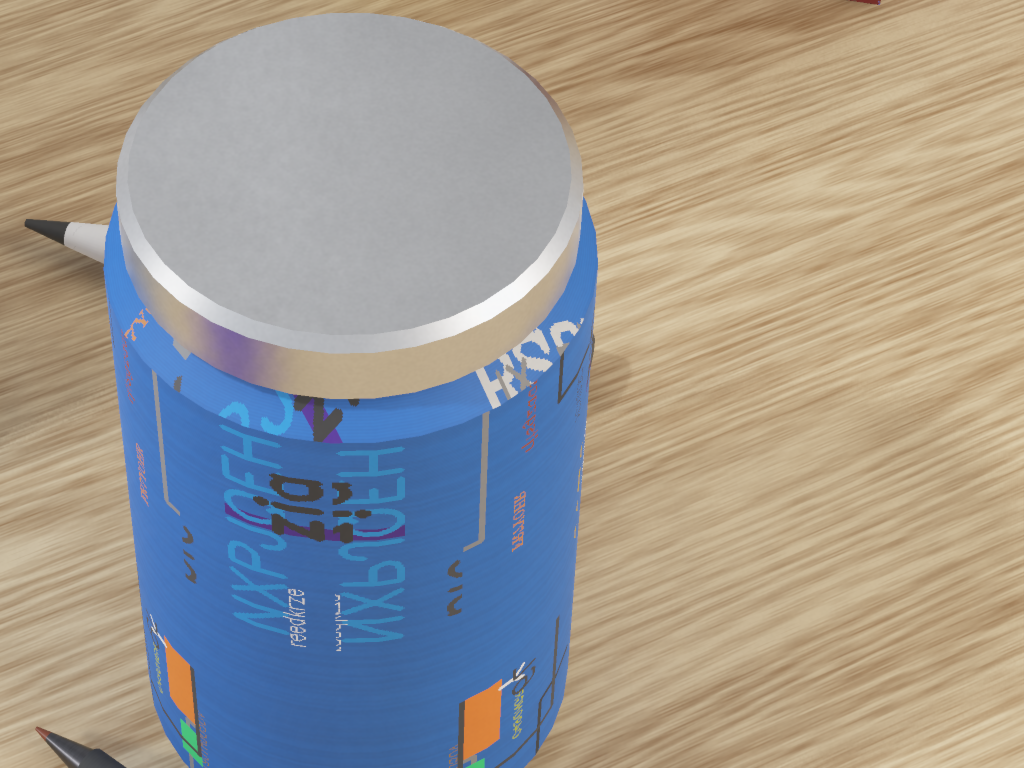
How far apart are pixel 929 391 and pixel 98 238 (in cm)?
18.0

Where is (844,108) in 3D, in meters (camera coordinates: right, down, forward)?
(0.076, -0.063, 0.706)

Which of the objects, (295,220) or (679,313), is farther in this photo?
(679,313)

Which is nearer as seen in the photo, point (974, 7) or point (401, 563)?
point (401, 563)

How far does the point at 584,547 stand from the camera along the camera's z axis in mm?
624

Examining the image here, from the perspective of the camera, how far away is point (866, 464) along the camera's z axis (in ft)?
2.099

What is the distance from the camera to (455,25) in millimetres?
720

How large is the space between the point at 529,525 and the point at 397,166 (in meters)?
0.069

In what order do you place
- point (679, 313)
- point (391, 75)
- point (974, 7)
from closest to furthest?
point (391, 75) → point (679, 313) → point (974, 7)

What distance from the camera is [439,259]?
1.573 feet

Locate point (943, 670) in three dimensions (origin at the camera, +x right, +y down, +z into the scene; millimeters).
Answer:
(85, 57, 607)

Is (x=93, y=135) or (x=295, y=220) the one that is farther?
(x=93, y=135)

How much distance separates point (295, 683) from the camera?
535 millimetres

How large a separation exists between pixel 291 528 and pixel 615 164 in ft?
0.703

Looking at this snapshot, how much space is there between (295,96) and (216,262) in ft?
0.125

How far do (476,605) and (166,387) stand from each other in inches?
2.83

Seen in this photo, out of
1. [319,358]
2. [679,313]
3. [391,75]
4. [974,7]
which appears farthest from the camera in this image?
[974,7]

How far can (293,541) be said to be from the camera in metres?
0.502

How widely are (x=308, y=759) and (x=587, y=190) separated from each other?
0.597 feet

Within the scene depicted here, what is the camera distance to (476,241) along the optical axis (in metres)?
0.482

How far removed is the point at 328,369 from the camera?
472mm

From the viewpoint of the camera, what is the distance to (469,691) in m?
0.546

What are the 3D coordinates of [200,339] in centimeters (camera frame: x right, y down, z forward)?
(-4.8, -0.7, 47.8)
